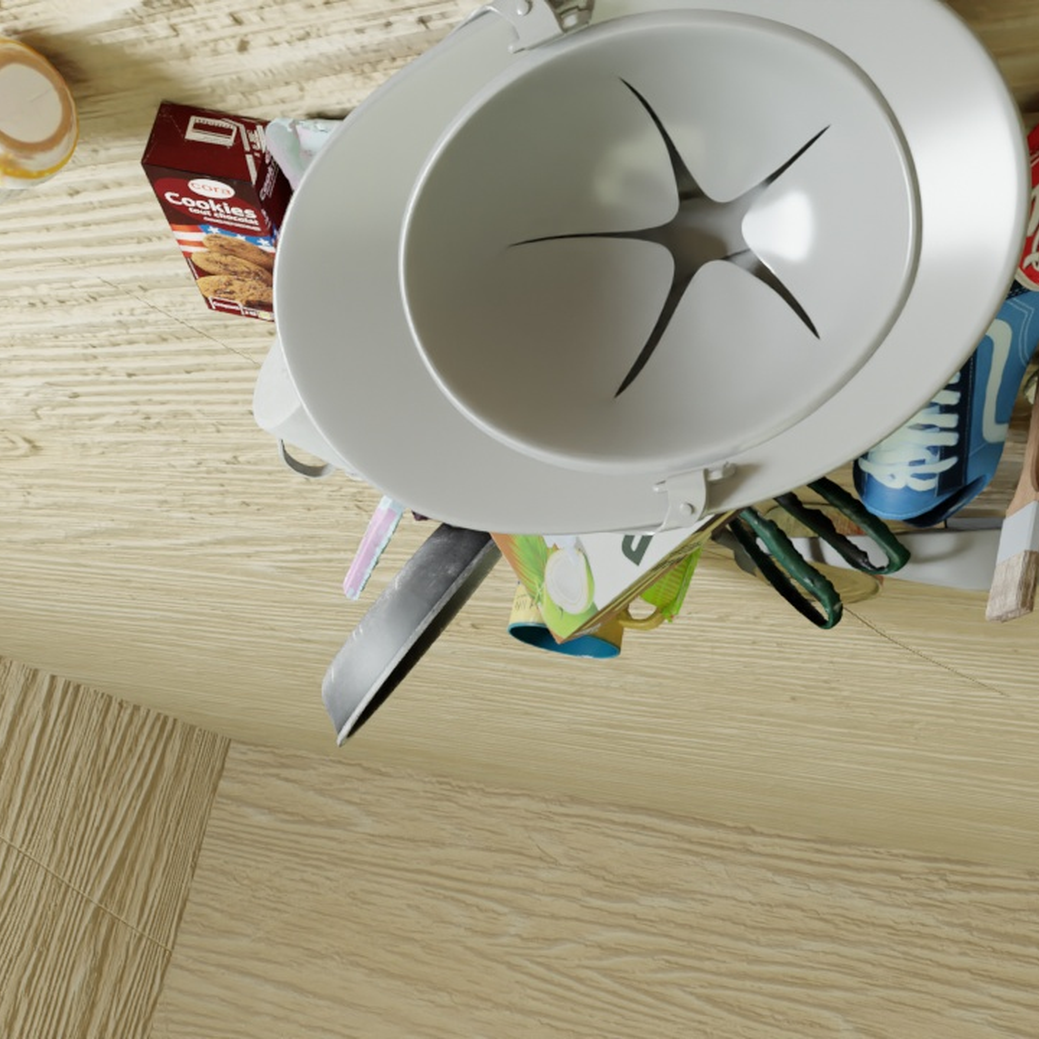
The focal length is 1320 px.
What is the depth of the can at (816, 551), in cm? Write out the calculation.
Edge pixels: (770, 501), (864, 602)
Real span ~ 9.4 cm
Apparent span = sqrt((864 - 770)**2 + (602 - 501)**2) = 138 px
Distance = focal length * real span / apparent span = 1320 * 9.4 / 138 = 89.9 cm
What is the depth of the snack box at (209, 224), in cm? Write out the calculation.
Edge pixels: (216, 110), (216, 311)
Real span ~ 9.7 cm
Apparent span = 311 - 110 = 201 px
Distance = focal length * real span / apparent span = 1320 * 9.7 / 201 = 63.7 cm
